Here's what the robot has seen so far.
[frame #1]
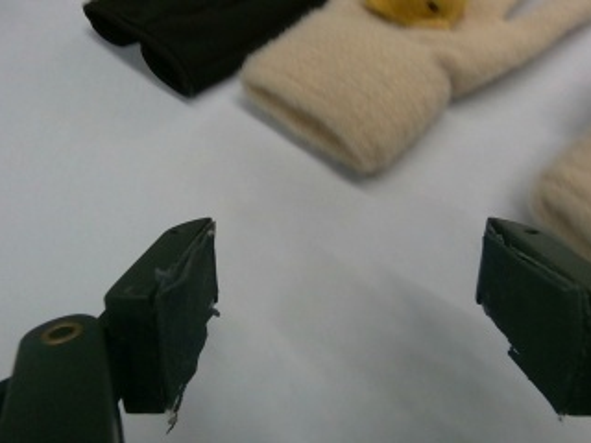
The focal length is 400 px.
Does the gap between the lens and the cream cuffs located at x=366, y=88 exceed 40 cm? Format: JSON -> {"value": false}
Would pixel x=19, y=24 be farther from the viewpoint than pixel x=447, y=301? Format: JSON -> {"value": true}
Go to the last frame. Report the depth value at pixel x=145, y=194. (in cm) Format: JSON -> {"value_cm": 15.8}
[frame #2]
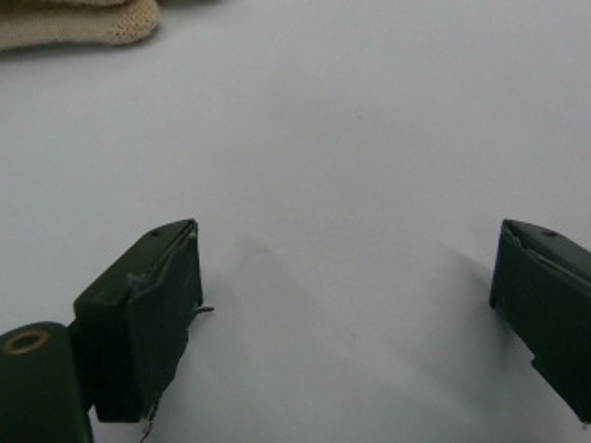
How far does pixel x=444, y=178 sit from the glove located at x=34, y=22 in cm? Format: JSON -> {"value_cm": 16.1}
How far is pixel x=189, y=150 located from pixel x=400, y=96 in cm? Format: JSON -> {"value_cm": 7.6}
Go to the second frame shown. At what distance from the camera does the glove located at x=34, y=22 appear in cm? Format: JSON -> {"value_cm": 15.5}
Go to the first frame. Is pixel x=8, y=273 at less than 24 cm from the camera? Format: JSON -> {"value": true}
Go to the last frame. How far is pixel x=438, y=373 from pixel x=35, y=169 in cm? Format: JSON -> {"value_cm": 13.6}
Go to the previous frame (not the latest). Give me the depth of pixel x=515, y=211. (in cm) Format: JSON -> {"value_cm": 14.0}
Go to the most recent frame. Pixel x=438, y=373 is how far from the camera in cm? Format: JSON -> {"value_cm": 10.0}
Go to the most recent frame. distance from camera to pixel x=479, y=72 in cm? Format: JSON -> {"value_cm": 14.9}
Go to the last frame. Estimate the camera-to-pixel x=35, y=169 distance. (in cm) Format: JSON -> {"value_cm": 13.3}
